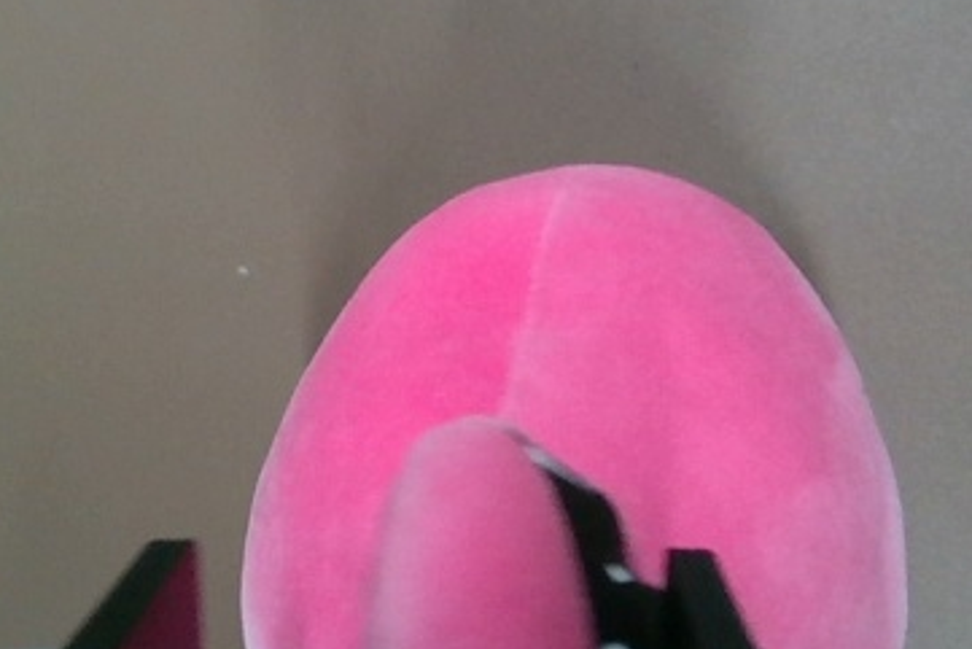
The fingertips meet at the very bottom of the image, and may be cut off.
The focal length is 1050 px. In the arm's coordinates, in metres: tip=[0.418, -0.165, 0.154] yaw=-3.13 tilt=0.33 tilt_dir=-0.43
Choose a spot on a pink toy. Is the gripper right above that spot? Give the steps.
Pink toy: pixel (604, 319)
Going straight down, the gripper lands at: (618, 465)
Gap right in the image ≈ 0.020 m
Gap up in the image ≈ 0.047 m
Image right, in the arm's axes = (cos(yaw), sin(yaw)) = (cos(-3.13), sin(-3.13)) = (-1.000, -0.012)
Image up, in the arm's axes = (-sin(yaw), cos(yaw)) = (0.012, -1.000)
Move = gap right × image right + gap up × image up = 0.020 × (-1.000, -0.012) + 0.047 × (0.012, -1.000) = (-0.019, -0.047) m
New position = tip + move = (0.418, -0.165) + (-0.019, -0.047) = (0.399, -0.212) m
Length of the move = √((-0.019)² + (-0.047)²) = 0.051 m
Lined up (within 0.02 m)? 0.051 ≥ 0.02, so no
